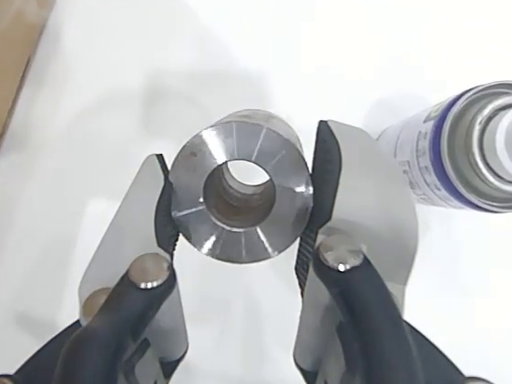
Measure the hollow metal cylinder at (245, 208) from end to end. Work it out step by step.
Physical size ≈ 3.7 cm
Edge pixels: (218, 121), (262, 259)
Size in pixels = √((262 - 218)² + (259 - 121)²) = 145 px
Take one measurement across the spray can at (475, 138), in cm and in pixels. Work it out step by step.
Physical size ≈ 4.2 cm
Edge pixels: (455, 95), (510, 211)
Size in pixels = √((510 - 455)² + (211 - 95)²) = 128 px
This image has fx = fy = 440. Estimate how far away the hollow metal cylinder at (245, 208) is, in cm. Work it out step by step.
Depth = focal length × physical size / size in pixels = 440 × 3.7 / 145 = 11.2 cm
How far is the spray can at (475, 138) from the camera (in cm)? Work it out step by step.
Depth = focal length × physical size / size in pixels = 440 × 4.2 / 128 = 14.4 cm
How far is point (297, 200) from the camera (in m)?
0.111
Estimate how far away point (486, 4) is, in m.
0.237
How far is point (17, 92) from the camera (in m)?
0.247
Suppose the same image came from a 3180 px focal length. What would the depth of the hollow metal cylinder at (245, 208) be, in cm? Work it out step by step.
Depth = focal length × physical size / size in pixels = 3180 × 3.7 / 145 = 81.1 cm
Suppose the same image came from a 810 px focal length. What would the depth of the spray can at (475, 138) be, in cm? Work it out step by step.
Depth = focal length × physical size / size in pixels = 810 × 4.2 / 128 = 26.6 cm
